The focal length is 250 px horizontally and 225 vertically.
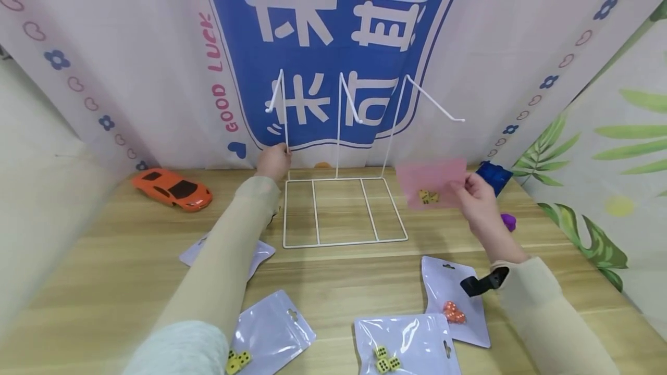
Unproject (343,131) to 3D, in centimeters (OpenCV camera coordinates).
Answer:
(0.6, -14.6, 57.7)

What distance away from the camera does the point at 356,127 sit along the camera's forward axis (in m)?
0.574

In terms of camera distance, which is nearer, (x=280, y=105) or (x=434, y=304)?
(x=434, y=304)

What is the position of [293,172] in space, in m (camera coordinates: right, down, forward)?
(-0.123, -0.045, 0.643)

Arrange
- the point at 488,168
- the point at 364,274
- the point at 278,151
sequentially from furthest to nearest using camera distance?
the point at 488,168 > the point at 278,151 > the point at 364,274

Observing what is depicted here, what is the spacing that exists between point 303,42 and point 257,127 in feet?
0.703

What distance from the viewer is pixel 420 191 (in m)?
0.449

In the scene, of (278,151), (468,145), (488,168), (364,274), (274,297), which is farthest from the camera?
(488,168)

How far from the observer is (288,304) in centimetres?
40.8

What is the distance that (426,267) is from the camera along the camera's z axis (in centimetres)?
47.2

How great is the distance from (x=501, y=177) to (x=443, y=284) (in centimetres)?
39.1

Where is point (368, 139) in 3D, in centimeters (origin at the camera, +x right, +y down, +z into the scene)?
(6.6, -13.2, 61.2)

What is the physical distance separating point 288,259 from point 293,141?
0.967ft

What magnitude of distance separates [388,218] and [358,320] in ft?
0.804

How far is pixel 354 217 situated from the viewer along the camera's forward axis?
556mm

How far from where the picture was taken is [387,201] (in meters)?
0.601

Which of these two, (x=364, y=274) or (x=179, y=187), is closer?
(x=364, y=274)

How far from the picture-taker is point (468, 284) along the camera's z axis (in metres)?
0.387

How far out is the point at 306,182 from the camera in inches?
24.56

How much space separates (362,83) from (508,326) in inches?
20.89

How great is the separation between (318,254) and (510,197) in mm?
507

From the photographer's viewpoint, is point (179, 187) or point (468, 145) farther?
point (468, 145)

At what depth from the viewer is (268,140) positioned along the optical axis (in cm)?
56.1
